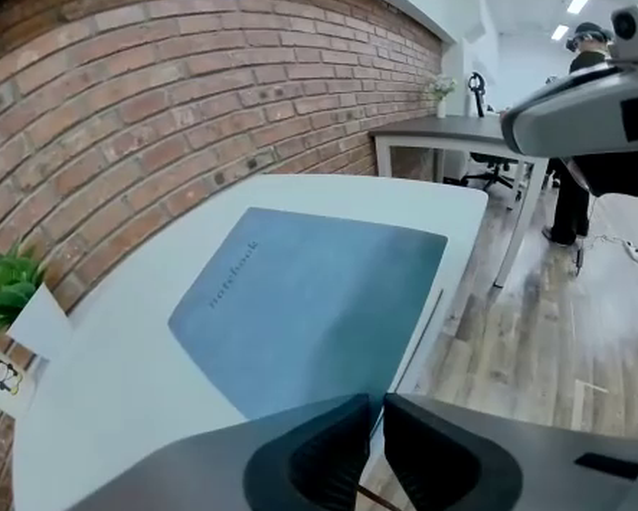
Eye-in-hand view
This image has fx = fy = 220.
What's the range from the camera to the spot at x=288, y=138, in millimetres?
727 millimetres.
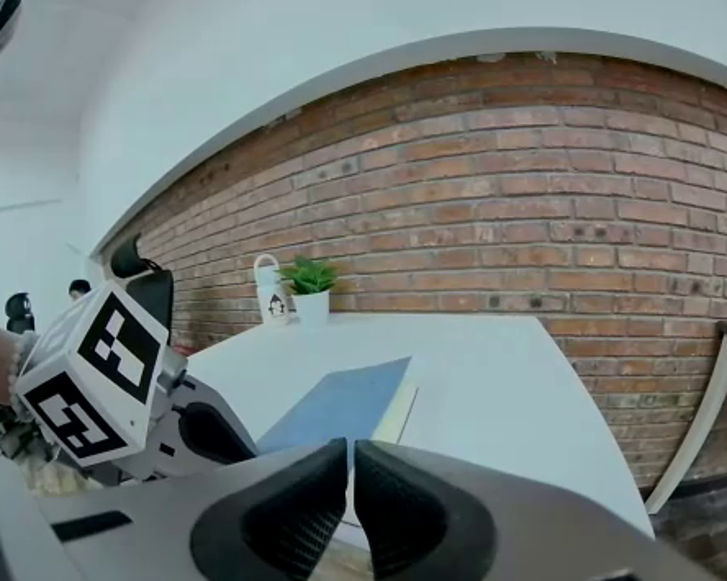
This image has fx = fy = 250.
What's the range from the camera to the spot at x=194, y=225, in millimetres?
1070 millimetres.
